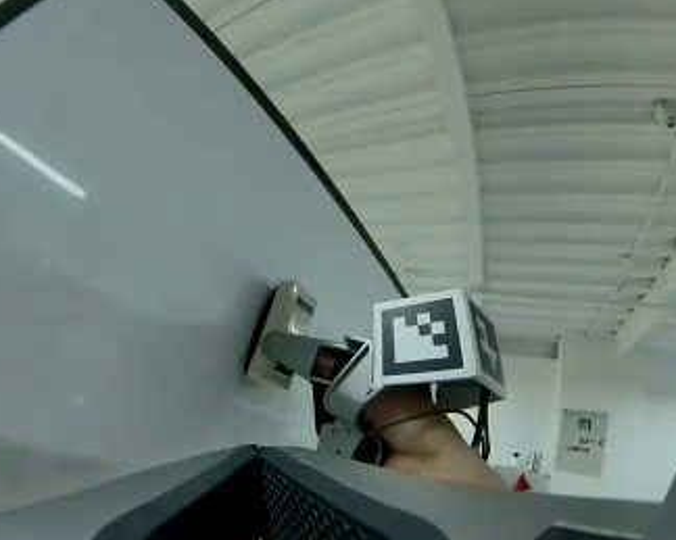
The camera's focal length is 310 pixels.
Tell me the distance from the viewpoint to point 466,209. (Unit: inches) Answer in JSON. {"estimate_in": 75.8}
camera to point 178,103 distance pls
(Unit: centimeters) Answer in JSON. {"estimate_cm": 26.8}
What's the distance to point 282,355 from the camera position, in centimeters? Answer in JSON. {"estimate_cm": 28.6}
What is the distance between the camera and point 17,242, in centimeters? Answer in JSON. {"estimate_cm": 14.8}
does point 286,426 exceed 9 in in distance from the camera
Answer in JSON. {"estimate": true}
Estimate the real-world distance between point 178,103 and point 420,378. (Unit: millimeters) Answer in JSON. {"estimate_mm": 323}
